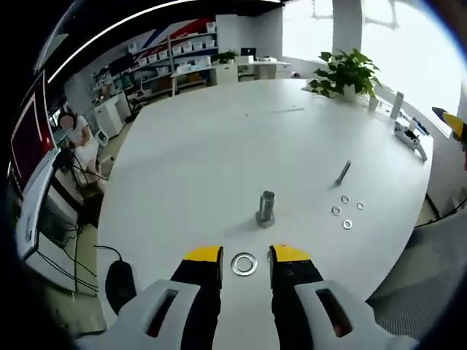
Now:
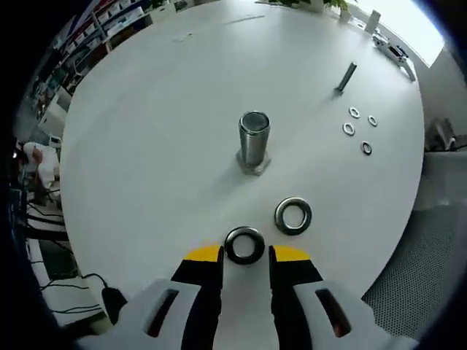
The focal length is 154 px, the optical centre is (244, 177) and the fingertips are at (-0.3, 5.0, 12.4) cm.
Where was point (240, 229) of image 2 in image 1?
[243, 254]
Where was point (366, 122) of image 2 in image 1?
[354, 206]
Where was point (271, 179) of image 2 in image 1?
[272, 232]
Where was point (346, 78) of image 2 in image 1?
[343, 173]
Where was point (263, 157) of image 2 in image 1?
[270, 217]
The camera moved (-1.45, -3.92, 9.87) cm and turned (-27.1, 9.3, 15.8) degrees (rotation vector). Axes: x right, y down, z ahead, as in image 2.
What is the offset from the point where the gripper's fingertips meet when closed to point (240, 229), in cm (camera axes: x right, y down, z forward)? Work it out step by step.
Match in image 1: (243, 254)
Lens distortion: too large to triangulate
Depth by eye ~ 13.5 cm
Right of the camera ~ -0.4 cm
Down from the camera ~ 4.8 cm
Offset = (right, down, depth) - fingertips = (-0.4, 4.8, 13.5) - (-0.3, 5.0, 12.4) = (-0.1, -0.2, 1.1) cm
Between the fingers? maybe
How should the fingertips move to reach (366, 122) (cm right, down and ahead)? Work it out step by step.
Match in image 1: (354, 206)
Lens distortion: too large to triangulate
Depth by eye ~ 16.7 cm
Right of the camera ~ 18.4 cm
Down from the camera ~ -8.2 cm
Offset = (right, down, depth) - fingertips = (18.4, -8.2, 16.7) - (-0.3, 5.0, 12.4) = (18.7, -13.2, 4.3) cm
Between the fingers? no
